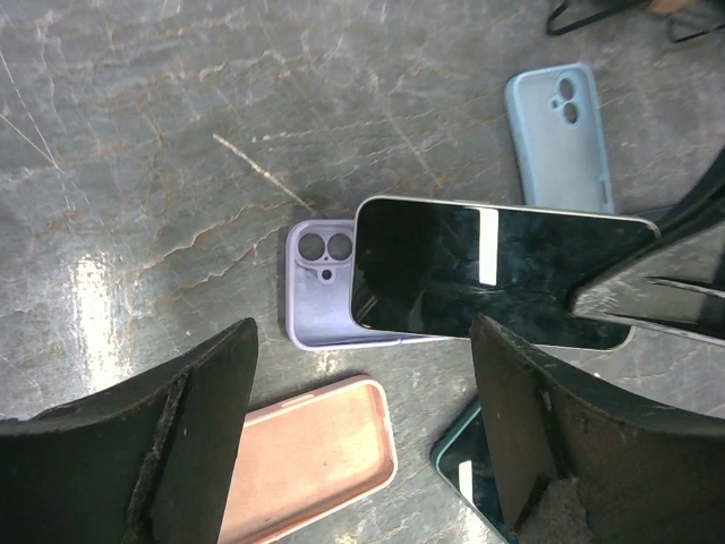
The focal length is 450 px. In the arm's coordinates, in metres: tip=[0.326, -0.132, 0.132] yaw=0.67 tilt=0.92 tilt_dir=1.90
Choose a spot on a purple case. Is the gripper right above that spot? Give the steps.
Purple case: at (318, 320)
Going straight down, the gripper lands at: (288, 302)
Offset right in the image: about 0.020 m
Offset up in the image: about -0.012 m
Image right, in the arm's axes = (cos(yaw), sin(yaw)) = (cos(0.67), sin(0.67)) = (0.784, 0.621)
Image up, in the arm's axes = (-sin(yaw), cos(yaw)) = (-0.621, 0.784)
Move = offset right * image right + offset up * image up = 0.020 * (0.784, 0.621) + (-0.012) * (-0.621, 0.784) = (0.023, 0.003) m
New position = tip + move = (0.326, -0.132) + (0.023, 0.003) = (0.349, -0.129) m
Distance to move = sqrt(0.023^2 + 0.003^2) = 0.023 m
Lined up (within 0.02 m)? 0.023 >= 0.02, so no
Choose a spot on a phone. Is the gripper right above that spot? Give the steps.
Phone: at (438, 263)
Going straight down, the gripper lands at: (288, 302)
Offset right in the image: about 0.060 m
Offset up in the image: about 0.021 m
Image right, in the arm's axes = (cos(yaw), sin(yaw)) = (cos(0.67), sin(0.67)) = (0.784, 0.621)
Image up, in the arm's axes = (-sin(yaw), cos(yaw)) = (-0.621, 0.784)
Move = offset right * image right + offset up * image up = 0.060 * (0.784, 0.621) + 0.021 * (-0.621, 0.784) = (0.034, 0.054) m
New position = tip + move = (0.326, -0.132) + (0.034, 0.054) = (0.360, -0.078) m
Distance to move = sqrt(0.034^2 + 0.054^2) = 0.064 m
Lined up (within 0.02 m)? 0.064 >= 0.02, so no
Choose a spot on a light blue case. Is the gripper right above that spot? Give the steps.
Light blue case: at (552, 104)
Going straight down, the gripper lands at: (288, 302)
Offset right in the image: about 0.196 m
Offset up in the image: about 0.137 m
Image right, in the arm's axes = (cos(yaw), sin(yaw)) = (cos(0.67), sin(0.67)) = (0.784, 0.621)
Image up, in the arm's axes = (-sin(yaw), cos(yaw)) = (-0.621, 0.784)
Move = offset right * image right + offset up * image up = 0.196 * (0.784, 0.621) + 0.137 * (-0.621, 0.784) = (0.069, 0.229) m
New position = tip + move = (0.326, -0.132) + (0.069, 0.229) = (0.395, 0.097) m
Distance to move = sqrt(0.069^2 + 0.229^2) = 0.239 m
Lined up (within 0.02 m)? 0.239 >= 0.02, so no
